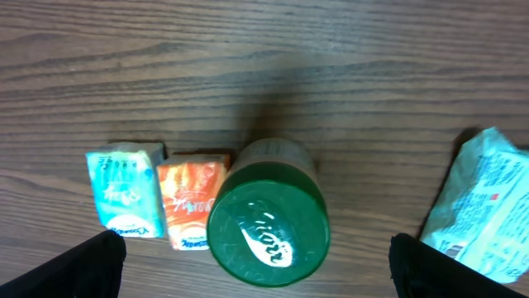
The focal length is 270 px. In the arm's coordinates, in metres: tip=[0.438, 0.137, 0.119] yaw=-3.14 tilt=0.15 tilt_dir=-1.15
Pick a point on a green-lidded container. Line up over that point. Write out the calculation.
Green-lidded container: pixel (269, 235)
Going straight down, the gripper lands at: (266, 198)
Gap right in the image: about 0.001 m
Gap up in the image: about -0.019 m
Image right, in the arm's axes = (cos(yaw), sin(yaw)) = (cos(-3.14), sin(-3.14)) = (-1.000, -0.002)
Image up, in the arm's axes = (-sin(yaw), cos(yaw)) = (0.002, -1.000)
Move = gap right * image right + gap up * image up = 0.001 * (-1.000, -0.002) + (-0.019) * (0.002, -1.000) = (-0.001, 0.019) m
Goal = tip + move = (0.438, 0.137) + (-0.001, 0.019) = (0.437, 0.156) m
Distance to move = sqrt((-0.001)^2 + 0.019^2) = 0.019 m
Already lined up (within 0.02 m)? 0.019 < 0.02, so yes
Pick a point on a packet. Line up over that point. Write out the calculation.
Packet: pixel (124, 161)
Going straight down, the gripper lands at: (266, 198)
Gap right in the image: about -0.107 m
Gap up in the image: about -0.006 m (measured in the arm's xy plane; from this camera angle, the point appears above the landing spot)
Image right, in the arm's axes = (cos(yaw), sin(yaw)) = (cos(-3.14), sin(-3.14)) = (-1.000, -0.002)
Image up, in the arm's axes = (-sin(yaw), cos(yaw)) = (0.002, -1.000)
Move = gap right * image right + gap up * image up = -0.107 * (-1.000, -0.002) + (-0.006) * (0.002, -1.000) = (0.107, 0.006) m
Goal = tip + move = (0.438, 0.137) + (0.107, 0.006) = (0.545, 0.143) m
Distance to move = sqrt(0.107^2 + 0.006^2) = 0.107 m
Already lined up (within 0.02 m)? 0.107 >= 0.02, so no
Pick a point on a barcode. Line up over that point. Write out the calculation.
Barcode: pixel (455, 247)
Going straight down, the gripper lands at: (266, 198)
Gap right in the image: about 0.140 m
Gap up in the image: about -0.069 m
Image right, in the arm's axes = (cos(yaw), sin(yaw)) = (cos(-3.14), sin(-3.14)) = (-1.000, -0.002)
Image up, in the arm's axes = (-sin(yaw), cos(yaw)) = (0.002, -1.000)
Move = gap right * image right + gap up * image up = 0.140 * (-1.000, -0.002) + (-0.069) * (0.002, -1.000) = (-0.140, 0.069) m
Goal = tip + move = (0.438, 0.137) + (-0.140, 0.069) = (0.298, 0.206) m
Distance to move = sqrt((-0.140)^2 + 0.069^2) = 0.156 m
Already lined up (within 0.02 m)? 0.156 >= 0.02, so no
